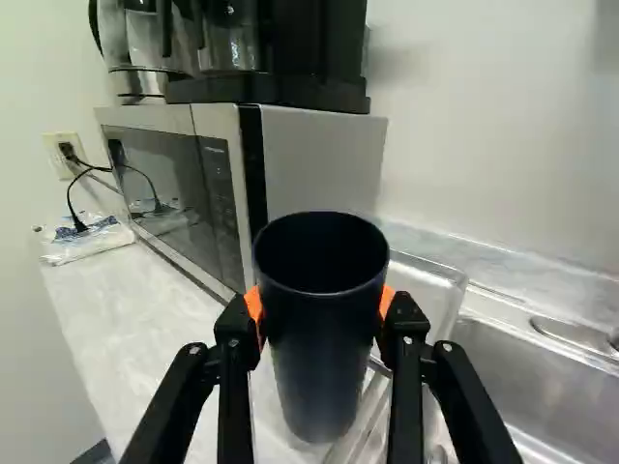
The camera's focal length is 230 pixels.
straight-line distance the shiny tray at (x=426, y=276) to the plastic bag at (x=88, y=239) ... 82.5cm
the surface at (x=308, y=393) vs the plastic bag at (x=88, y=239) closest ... The surface at (x=308, y=393)
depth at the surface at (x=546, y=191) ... 42.4cm
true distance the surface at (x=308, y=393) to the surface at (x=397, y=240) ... 52.0cm
